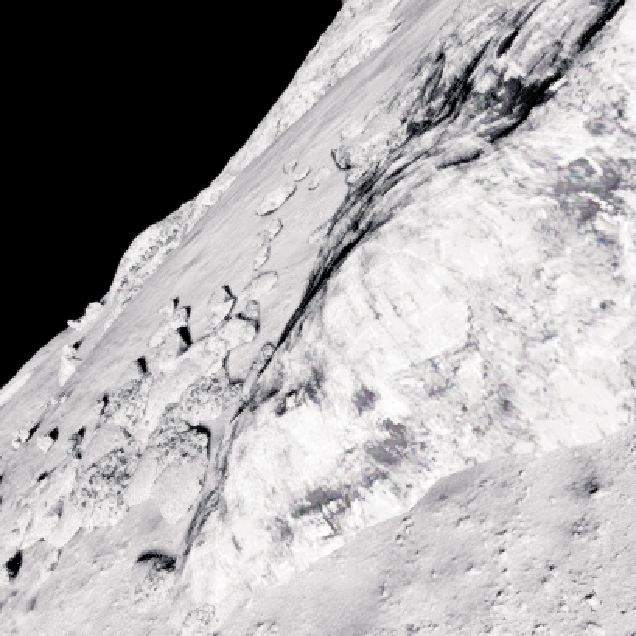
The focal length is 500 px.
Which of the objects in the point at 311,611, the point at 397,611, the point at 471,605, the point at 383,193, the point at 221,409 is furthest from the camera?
the point at 221,409

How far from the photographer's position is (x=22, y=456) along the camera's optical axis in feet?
50.2

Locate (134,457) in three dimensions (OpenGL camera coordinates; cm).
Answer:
(-361, -273, -949)

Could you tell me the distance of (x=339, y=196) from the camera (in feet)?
37.2

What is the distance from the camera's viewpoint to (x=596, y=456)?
16.0ft

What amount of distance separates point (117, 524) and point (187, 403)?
241 centimetres

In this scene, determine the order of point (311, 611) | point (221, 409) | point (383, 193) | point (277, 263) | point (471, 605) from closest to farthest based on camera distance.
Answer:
point (471, 605)
point (311, 611)
point (383, 193)
point (221, 409)
point (277, 263)

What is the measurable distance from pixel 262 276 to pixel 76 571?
6.61 meters

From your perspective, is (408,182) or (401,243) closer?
(401,243)

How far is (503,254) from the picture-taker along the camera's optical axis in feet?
17.1

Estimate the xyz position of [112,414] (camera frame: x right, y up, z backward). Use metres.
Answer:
(-4.59, -2.14, -10.73)

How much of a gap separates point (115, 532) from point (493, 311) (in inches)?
288

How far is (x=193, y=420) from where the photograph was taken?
8.91m

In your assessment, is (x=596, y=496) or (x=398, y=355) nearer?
(x=596, y=496)

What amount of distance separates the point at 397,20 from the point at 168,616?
61.5 ft

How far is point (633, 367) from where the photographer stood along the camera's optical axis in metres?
4.95

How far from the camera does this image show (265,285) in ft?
34.8

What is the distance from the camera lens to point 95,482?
9235 millimetres

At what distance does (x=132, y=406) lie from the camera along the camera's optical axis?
10391 millimetres

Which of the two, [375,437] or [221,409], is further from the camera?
[221,409]

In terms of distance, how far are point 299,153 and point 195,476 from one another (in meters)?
10.3

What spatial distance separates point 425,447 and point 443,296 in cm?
168

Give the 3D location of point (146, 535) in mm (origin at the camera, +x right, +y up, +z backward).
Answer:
(-2808, -3534, -7955)
